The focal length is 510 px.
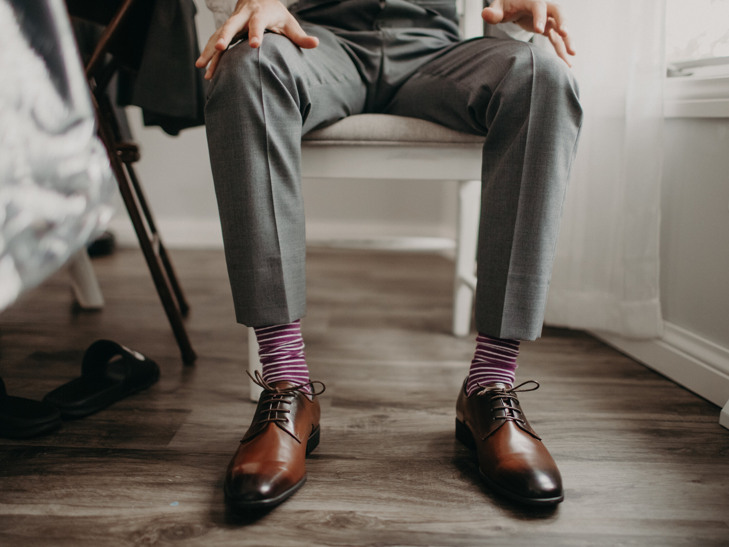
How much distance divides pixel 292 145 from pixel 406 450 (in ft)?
1.36

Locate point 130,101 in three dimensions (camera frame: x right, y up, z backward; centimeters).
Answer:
(-50, 37, -110)

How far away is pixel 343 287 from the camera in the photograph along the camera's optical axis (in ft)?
4.87

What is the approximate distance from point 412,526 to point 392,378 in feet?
1.26

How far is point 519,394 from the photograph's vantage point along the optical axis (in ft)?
2.78

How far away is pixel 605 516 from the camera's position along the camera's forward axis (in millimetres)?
543

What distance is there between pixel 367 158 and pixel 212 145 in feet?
0.89

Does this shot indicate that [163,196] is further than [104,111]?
Yes

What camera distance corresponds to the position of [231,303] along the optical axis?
131cm

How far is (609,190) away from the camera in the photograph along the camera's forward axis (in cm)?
95

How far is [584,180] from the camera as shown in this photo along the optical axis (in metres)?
0.99

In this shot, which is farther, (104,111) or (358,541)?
(104,111)

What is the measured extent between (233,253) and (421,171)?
0.36m

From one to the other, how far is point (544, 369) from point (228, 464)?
598 millimetres

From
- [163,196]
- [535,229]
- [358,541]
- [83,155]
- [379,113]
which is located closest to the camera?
[83,155]

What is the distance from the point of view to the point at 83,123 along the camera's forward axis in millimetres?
301

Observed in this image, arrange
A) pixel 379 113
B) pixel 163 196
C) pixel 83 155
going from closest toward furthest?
1. pixel 83 155
2. pixel 379 113
3. pixel 163 196

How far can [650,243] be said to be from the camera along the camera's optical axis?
2.98 ft

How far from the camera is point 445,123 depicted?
30.7 inches

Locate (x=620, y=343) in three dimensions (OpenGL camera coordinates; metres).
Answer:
(0.53, -0.14, -1.03)

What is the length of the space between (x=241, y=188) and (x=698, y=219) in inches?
30.0

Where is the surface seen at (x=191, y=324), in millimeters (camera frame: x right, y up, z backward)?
(-398, -116, -1174)

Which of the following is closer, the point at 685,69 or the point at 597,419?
the point at 597,419
